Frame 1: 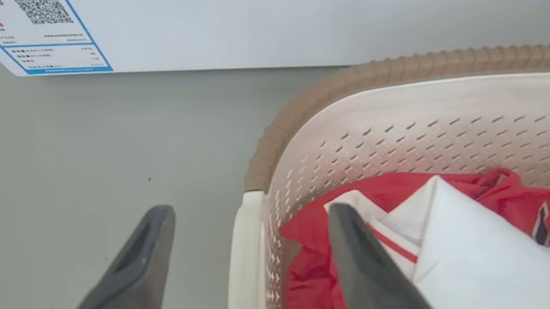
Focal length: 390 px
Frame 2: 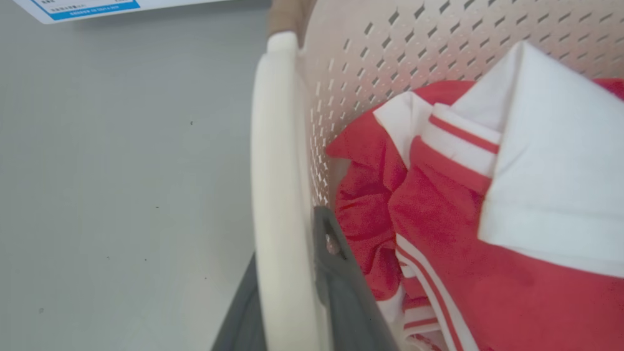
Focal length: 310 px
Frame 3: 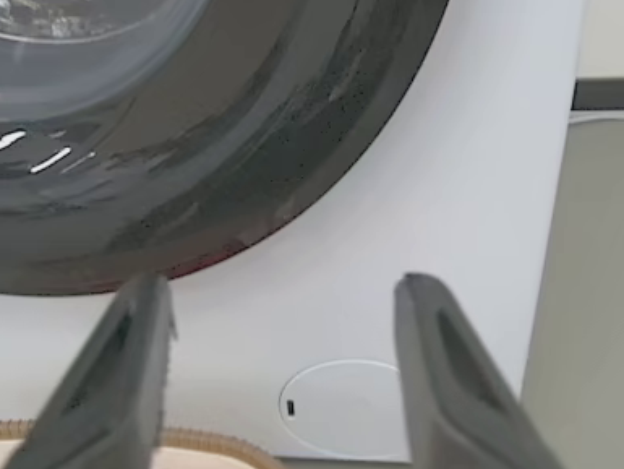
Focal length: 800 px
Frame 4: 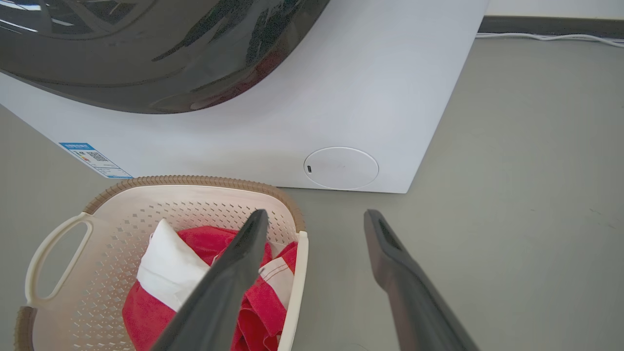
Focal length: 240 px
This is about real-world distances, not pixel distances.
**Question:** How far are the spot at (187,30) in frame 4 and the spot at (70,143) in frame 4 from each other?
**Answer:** The spot at (187,30) in frame 4 and the spot at (70,143) in frame 4 sit about 387 millimeters from each other.

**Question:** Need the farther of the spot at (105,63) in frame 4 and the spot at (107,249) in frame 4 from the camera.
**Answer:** Looking at the spot at (105,63) in frame 4 and the spot at (107,249) in frame 4, the one further back is the spot at (107,249) in frame 4.

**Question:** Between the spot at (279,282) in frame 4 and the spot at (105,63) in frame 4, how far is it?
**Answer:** The real-world distance between the spot at (105,63) in frame 4 and the spot at (279,282) in frame 4 is approximately 291 millimeters.

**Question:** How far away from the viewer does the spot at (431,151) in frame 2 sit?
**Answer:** The depth of the spot at (431,151) in frame 2 is 143 millimeters.

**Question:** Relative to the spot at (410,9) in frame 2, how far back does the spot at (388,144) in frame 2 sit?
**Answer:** With the spot at (410,9) in frame 2 set to zero depth, the spot at (388,144) in frame 2 sits at 34 millimeters.

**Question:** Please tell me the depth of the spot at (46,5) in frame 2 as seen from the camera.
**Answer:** The estimated depth of the spot at (46,5) in frame 2 from the camera is 182 millimeters.

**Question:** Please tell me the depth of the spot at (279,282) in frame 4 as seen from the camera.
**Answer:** The camera sees the spot at (279,282) in frame 4 at a depth of 274 millimeters.

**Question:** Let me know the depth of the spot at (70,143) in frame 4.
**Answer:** The spot at (70,143) in frame 4 lies at roughly 396 millimeters from the camera.

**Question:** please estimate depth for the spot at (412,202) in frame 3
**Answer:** The spot at (412,202) in frame 3 appears at a camera distance of 435 millimeters.

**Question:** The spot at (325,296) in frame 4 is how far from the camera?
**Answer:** Looking through the camera, the spot at (325,296) in frame 4 is about 344 millimeters away.

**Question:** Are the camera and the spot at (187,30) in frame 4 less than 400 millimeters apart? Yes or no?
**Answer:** Yes.

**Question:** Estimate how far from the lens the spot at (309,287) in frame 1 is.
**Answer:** The range from the camera to the spot at (309,287) in frame 1 is 214 millimeters.

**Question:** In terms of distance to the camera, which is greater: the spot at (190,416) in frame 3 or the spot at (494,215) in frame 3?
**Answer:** Comparing the spot at (494,215) in frame 3 and the spot at (190,416) in frame 3, the more distant object is the spot at (190,416) in frame 3.

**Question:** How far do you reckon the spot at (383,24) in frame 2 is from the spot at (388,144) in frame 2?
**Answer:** The actual distance between the spot at (383,24) in frame 2 and the spot at (388,144) in frame 2 is close to 62 millimeters.

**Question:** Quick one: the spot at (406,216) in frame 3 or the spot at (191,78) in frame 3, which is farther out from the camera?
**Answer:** When the spot at (191,78) in frame 3 and the spot at (406,216) in frame 3 are compared by camera distance, the farther is the spot at (406,216) in frame 3.

